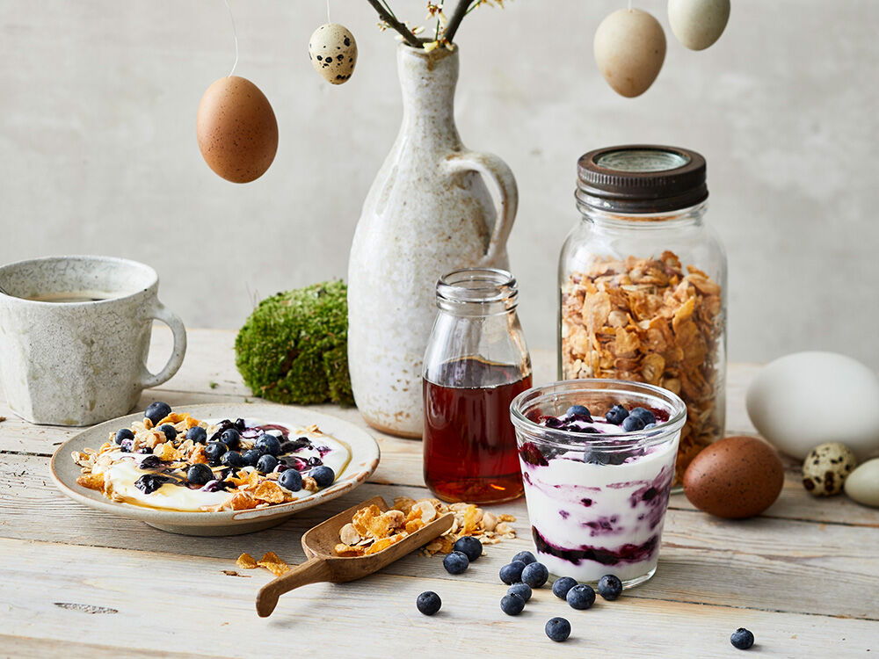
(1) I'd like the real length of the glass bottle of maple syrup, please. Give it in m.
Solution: 0.137 m
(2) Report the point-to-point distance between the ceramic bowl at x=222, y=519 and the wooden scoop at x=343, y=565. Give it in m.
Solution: 0.069 m
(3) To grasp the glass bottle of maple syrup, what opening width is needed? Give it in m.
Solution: 0.061 m
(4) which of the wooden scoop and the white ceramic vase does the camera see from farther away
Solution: the white ceramic vase
